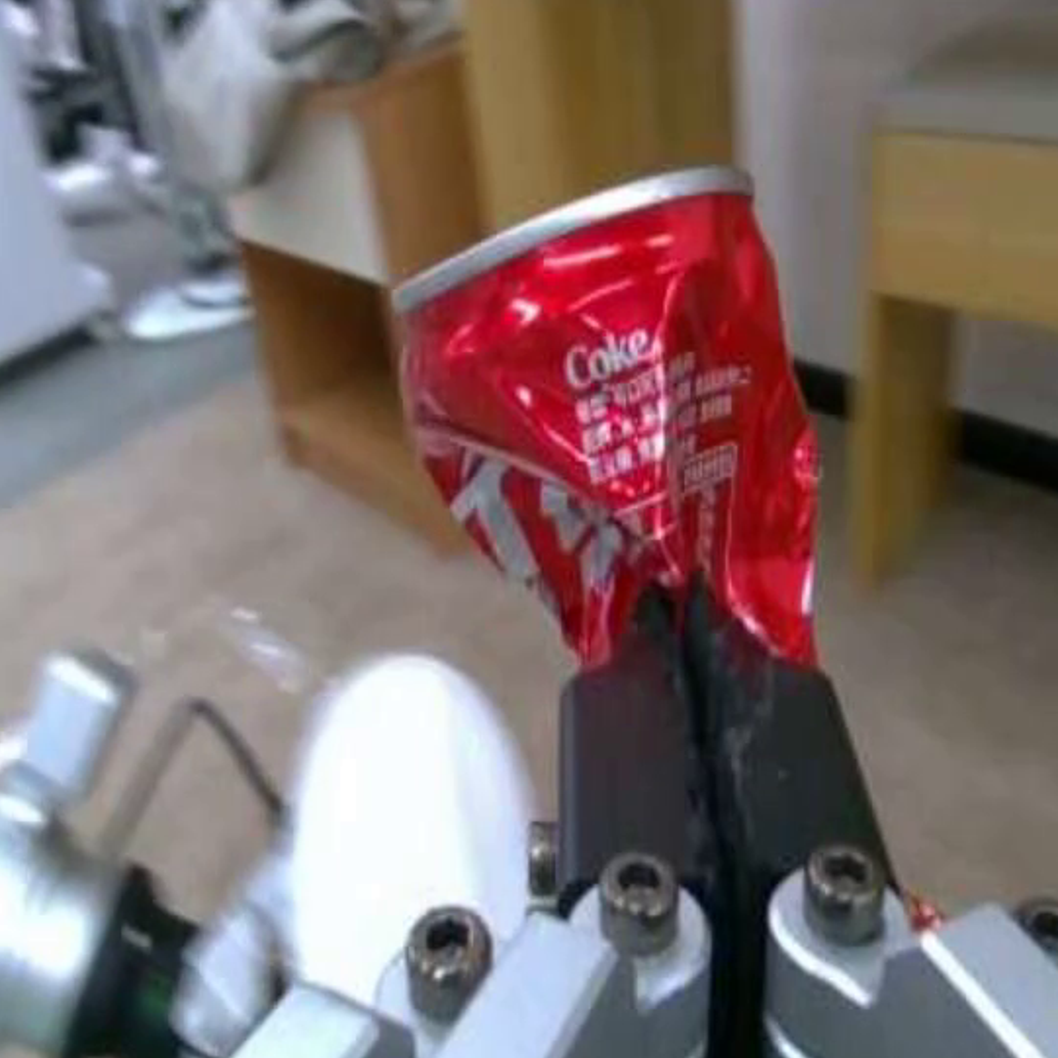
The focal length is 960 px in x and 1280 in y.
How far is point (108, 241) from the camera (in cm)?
245.2
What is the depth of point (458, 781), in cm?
39.4
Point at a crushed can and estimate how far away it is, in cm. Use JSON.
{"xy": [613, 446], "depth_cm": 11.9}
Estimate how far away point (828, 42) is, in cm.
114.0
